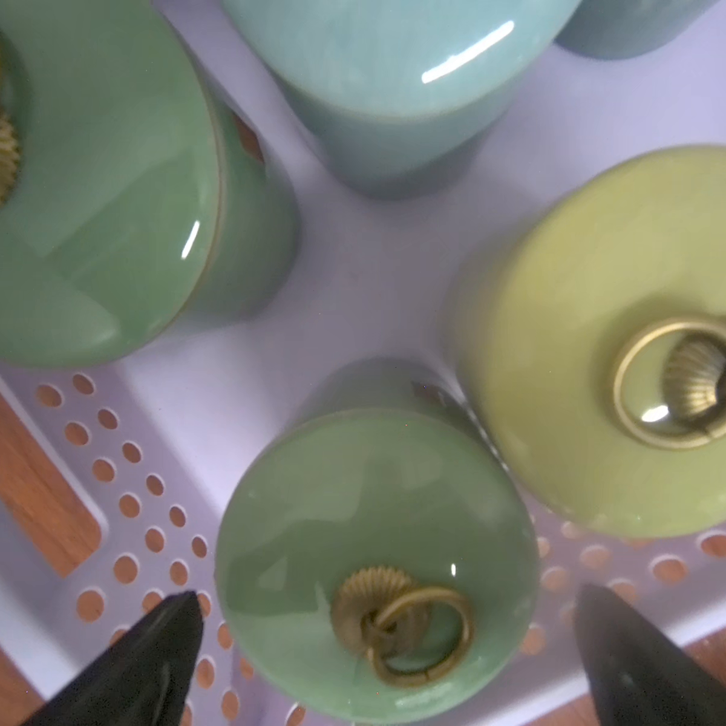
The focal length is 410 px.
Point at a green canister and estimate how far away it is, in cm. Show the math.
Location: (375, 546)
Endpoints: (238, 647), (512, 485)
Apparent size = sqrt((512 - 238)**2 + (647 - 485)**2) = 318 px
True size ~ 7.7 cm
Distance from the camera = focal length * true size / apparent size = 410 * 7.7 / 318 = 9.9 cm
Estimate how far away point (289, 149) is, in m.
0.160
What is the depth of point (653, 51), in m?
0.150
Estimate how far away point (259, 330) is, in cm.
17.4
